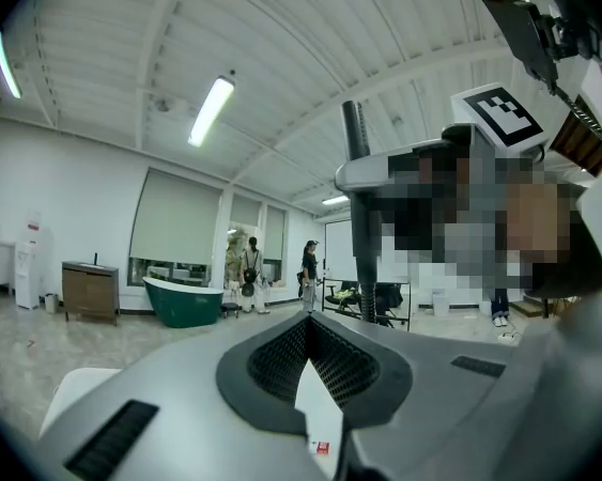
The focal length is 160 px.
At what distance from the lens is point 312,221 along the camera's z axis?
4989mm

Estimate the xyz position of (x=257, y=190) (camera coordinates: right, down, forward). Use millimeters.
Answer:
(-1006, -1131, 3523)

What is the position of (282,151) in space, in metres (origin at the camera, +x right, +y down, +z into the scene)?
(-0.311, -1.481, 2.451)

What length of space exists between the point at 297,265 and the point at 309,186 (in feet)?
7.09

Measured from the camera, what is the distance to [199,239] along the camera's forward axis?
2.86 meters

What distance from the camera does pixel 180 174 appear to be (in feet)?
8.19

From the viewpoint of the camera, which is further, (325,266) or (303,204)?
(303,204)

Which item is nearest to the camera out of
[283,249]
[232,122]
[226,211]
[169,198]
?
[232,122]

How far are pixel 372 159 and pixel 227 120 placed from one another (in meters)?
2.50

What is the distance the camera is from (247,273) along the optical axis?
9.941ft

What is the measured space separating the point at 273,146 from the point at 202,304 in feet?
8.32

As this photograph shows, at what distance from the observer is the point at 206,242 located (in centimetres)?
296.8

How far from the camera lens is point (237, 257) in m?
3.42

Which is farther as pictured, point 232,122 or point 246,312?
point 246,312

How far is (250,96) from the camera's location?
1432mm

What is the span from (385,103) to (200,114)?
2.09 meters

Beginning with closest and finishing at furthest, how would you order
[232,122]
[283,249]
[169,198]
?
[232,122]
[169,198]
[283,249]

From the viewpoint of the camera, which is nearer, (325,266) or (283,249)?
(325,266)

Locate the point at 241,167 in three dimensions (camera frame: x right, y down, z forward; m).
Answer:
(-1.167, -1.408, 2.853)

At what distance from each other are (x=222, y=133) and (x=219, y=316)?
3026mm

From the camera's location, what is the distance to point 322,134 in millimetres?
2034

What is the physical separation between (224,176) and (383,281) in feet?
10.88

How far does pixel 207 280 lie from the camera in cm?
303.1
